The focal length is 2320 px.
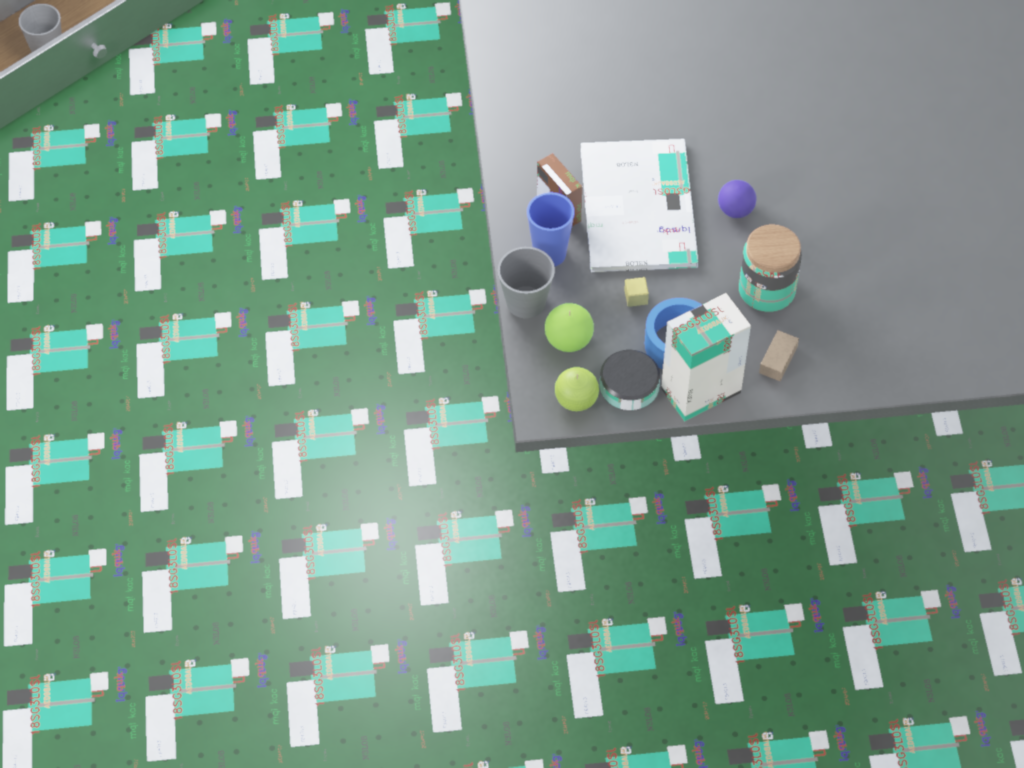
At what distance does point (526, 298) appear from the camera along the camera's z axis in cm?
331.0

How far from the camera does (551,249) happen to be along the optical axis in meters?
3.373

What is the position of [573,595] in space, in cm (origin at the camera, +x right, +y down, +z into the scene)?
(10.5, 36.2, 397.7)

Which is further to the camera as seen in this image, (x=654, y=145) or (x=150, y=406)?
(x=150, y=406)

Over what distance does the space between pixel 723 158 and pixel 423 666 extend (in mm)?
1018

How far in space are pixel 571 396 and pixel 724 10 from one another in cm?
79.5

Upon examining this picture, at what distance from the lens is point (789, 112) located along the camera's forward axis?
3.572 m

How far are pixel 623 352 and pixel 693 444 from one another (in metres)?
0.870

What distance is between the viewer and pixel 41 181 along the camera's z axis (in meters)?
4.457

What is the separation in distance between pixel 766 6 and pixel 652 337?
69.4 cm

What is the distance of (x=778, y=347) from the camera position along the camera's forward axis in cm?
331.2

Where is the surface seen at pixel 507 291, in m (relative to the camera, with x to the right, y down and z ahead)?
(-0.006, -0.132, 3.313)

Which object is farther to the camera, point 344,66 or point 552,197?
point 344,66

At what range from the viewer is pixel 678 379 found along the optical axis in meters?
3.220

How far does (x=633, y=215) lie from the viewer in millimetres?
3452

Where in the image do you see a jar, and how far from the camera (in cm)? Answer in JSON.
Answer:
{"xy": [770, 268], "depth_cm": 328.3}

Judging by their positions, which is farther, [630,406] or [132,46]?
[132,46]

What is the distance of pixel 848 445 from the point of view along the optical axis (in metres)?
4.134
